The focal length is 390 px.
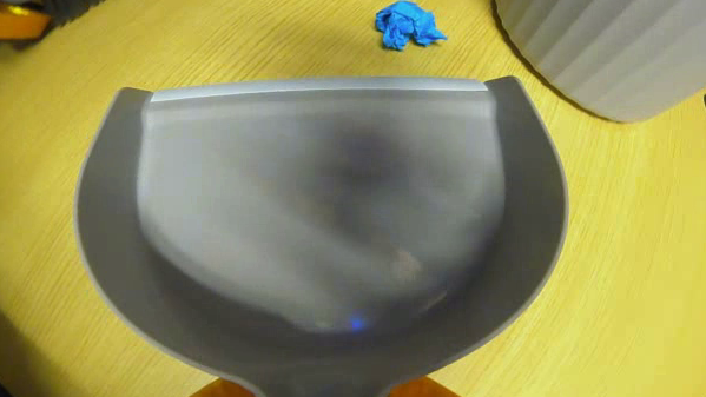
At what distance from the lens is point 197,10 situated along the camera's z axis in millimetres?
253

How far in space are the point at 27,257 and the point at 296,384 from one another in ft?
0.724

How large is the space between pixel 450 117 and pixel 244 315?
0.146m

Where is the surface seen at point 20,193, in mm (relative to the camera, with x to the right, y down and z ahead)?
(-242, -3, 196)

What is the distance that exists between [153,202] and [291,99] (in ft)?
0.294

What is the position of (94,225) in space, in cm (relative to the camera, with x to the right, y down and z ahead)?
(-10.6, 1.3, 12.9)

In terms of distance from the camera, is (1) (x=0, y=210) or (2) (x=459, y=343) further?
(1) (x=0, y=210)

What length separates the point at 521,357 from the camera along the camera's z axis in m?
0.194

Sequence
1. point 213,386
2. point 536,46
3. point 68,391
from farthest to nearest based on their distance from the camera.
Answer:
point 536,46, point 68,391, point 213,386

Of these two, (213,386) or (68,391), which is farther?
(68,391)

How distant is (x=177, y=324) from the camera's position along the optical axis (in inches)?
5.09

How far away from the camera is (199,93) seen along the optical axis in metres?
0.175

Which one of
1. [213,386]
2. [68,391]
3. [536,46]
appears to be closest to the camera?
[213,386]

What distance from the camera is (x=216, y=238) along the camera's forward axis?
0.539 ft

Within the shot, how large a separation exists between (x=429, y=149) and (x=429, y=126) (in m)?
0.013

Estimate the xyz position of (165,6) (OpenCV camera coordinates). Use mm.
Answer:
(-156, -188, 253)

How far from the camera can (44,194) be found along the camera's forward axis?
0.198 metres

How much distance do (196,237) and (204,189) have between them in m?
0.027

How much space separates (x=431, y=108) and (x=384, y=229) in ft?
0.240

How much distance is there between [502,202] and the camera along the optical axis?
0.573 ft

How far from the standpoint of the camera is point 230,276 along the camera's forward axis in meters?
0.159

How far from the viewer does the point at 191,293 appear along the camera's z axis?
150 mm
